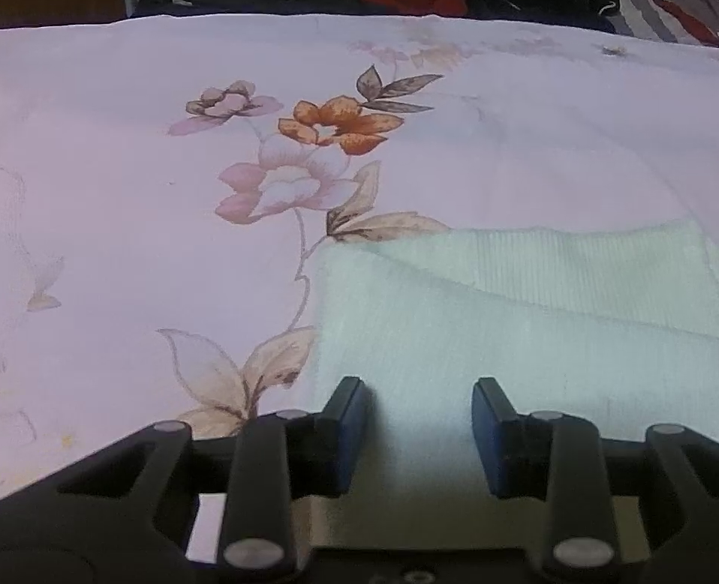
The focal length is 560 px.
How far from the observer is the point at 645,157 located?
0.778 feet

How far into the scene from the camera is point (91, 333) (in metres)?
0.192

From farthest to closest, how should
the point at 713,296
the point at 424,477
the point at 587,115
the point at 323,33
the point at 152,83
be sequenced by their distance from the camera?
the point at 323,33 → the point at 152,83 → the point at 587,115 → the point at 713,296 → the point at 424,477

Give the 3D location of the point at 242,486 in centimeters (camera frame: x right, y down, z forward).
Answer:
(-1.8, 3.0, 8.1)

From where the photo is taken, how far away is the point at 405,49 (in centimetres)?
31.3

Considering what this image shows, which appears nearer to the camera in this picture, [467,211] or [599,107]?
[467,211]

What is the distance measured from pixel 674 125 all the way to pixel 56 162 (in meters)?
0.331

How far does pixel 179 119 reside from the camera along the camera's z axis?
272mm

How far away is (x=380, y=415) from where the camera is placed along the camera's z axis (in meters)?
0.161

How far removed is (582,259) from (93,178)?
0.225m

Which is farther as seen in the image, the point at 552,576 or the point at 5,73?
the point at 5,73

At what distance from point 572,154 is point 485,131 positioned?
0.042m

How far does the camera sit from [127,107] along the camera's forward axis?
28.6cm

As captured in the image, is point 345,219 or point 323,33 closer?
point 345,219

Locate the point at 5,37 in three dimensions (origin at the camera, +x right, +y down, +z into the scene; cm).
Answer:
(-35.5, -23.8, 42.4)

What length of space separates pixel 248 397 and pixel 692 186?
0.695 ft

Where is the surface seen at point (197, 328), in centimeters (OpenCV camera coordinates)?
(-5.7, 1.3, 19.1)

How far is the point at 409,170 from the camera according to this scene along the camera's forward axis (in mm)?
235

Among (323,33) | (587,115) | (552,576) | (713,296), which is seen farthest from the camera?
(323,33)

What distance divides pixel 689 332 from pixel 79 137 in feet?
1.002

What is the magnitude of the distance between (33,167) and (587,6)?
3.485 feet

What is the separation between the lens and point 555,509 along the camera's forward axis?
2.79 inches

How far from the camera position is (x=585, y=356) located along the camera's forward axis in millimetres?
169
